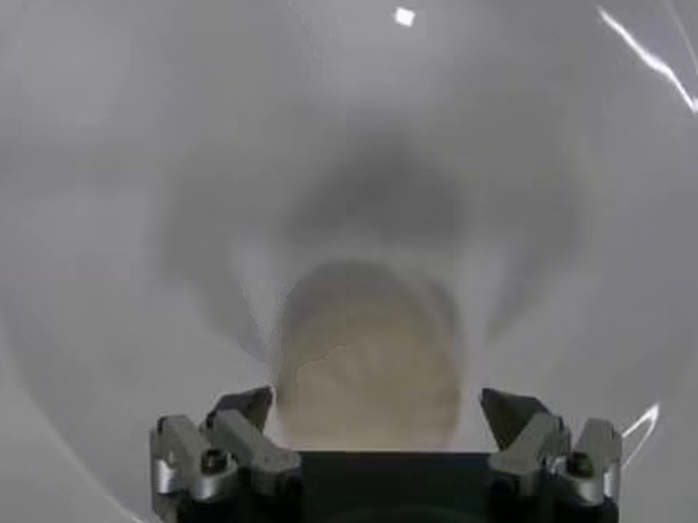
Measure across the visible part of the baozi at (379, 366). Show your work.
True size ~ 8.2 cm
Edge pixels: (279, 366), (456, 366)
Size in pixels = 456 - 279 = 177 px
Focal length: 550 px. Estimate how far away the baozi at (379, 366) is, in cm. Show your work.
Distance = focal length * true size / size in pixels = 550 * 8.2 / 177 = 25.5 cm
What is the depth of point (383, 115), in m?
0.248
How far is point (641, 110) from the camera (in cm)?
25.3
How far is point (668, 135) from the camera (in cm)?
25.3
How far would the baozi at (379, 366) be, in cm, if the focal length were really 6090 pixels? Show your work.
Distance = focal length * true size / size in pixels = 6090 * 8.2 / 177 = 282.1 cm
